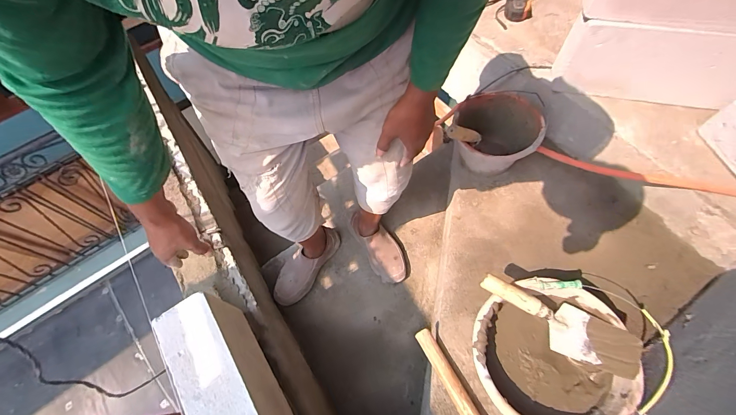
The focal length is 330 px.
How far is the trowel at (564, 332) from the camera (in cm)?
62.1
